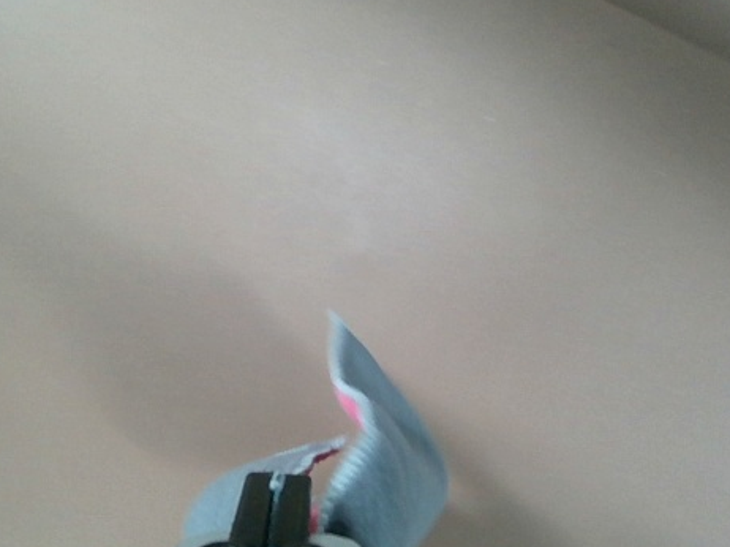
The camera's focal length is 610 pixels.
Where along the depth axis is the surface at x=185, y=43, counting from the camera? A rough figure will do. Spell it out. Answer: fifty-one centimetres
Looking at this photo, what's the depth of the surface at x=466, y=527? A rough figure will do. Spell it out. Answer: forty-six centimetres
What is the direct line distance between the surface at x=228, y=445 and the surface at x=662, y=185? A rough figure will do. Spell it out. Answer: thirty-eight centimetres
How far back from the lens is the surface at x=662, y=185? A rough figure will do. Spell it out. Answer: forty-six centimetres
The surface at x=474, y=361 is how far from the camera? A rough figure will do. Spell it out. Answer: forty-six centimetres
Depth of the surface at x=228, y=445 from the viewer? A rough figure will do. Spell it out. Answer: forty-eight centimetres
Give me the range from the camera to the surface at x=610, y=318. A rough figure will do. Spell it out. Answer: forty-five centimetres
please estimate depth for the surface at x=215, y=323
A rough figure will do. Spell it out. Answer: forty-nine centimetres
